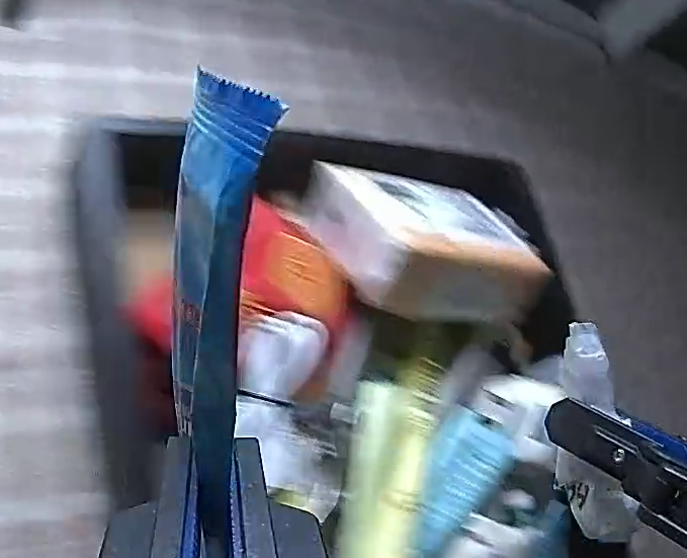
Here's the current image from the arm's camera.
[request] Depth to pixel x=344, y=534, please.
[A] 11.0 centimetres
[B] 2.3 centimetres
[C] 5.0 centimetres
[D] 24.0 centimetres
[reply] D
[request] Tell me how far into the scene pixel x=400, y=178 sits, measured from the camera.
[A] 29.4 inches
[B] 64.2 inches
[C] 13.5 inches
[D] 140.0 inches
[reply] C
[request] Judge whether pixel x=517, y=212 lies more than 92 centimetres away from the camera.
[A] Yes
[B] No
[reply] B
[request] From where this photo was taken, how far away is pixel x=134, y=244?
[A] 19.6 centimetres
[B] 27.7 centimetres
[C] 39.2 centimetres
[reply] B
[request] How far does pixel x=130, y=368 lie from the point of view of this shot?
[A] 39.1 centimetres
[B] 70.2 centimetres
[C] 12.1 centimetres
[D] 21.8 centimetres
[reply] D
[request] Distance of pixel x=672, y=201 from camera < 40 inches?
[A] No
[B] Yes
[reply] B
